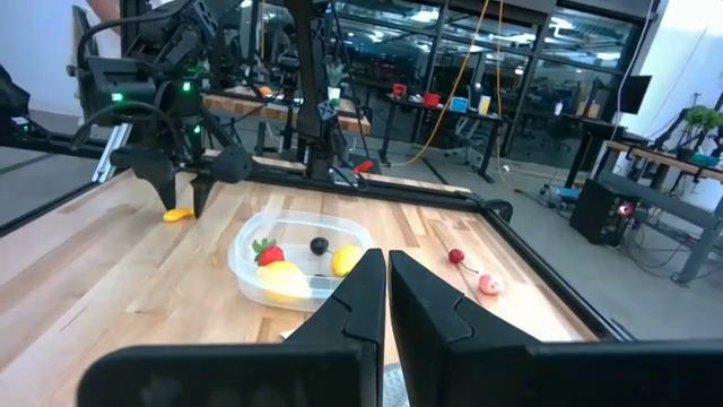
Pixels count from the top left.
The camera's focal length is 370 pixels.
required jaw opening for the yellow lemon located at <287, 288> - 4.4 cm
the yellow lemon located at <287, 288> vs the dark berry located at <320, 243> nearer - the yellow lemon
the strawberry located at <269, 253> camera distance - 42.9 cm
